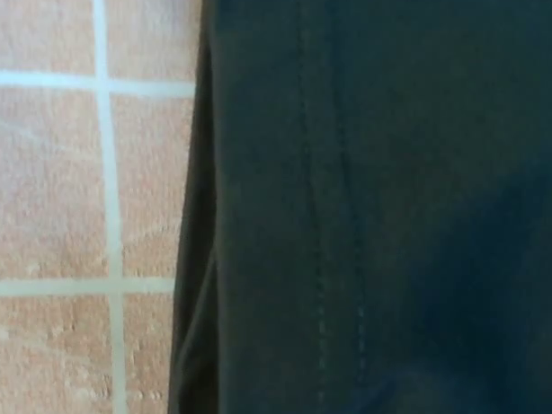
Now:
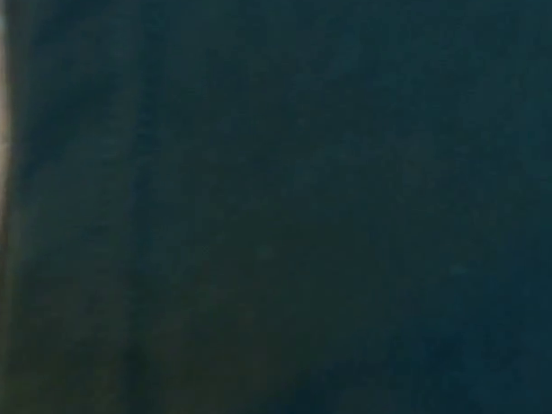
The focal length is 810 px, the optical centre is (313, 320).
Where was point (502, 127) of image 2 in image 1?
out of view
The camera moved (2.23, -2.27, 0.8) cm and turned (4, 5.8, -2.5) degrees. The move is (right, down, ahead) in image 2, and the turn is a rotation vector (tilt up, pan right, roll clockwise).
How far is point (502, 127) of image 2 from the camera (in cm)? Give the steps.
Same point in image 1: out of view, so can't triangulate
Estimated depth: about 16.9 cm
